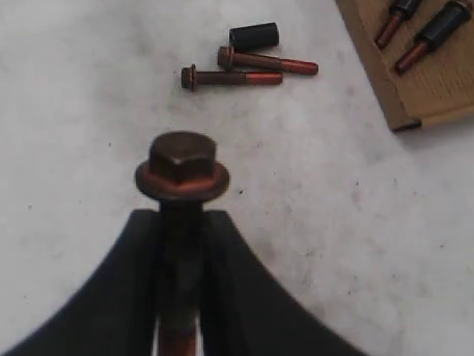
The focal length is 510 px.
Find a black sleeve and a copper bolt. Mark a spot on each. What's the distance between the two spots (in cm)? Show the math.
Black sleeve: pixel (254, 36), depth ≈ 36.7 cm
Copper bolt: pixel (182, 171), depth ≈ 9.9 cm
Offset in the image plane ≈ 8.2 cm
Depth offset = 36.7 − 9.9 = 26.8 cm
Straight-line distance = √(offset in the image plane² + depth offset²) = √(8.2² + 26.8²) = 28.0 cm
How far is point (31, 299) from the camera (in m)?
0.34
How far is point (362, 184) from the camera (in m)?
0.36
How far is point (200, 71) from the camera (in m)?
0.38
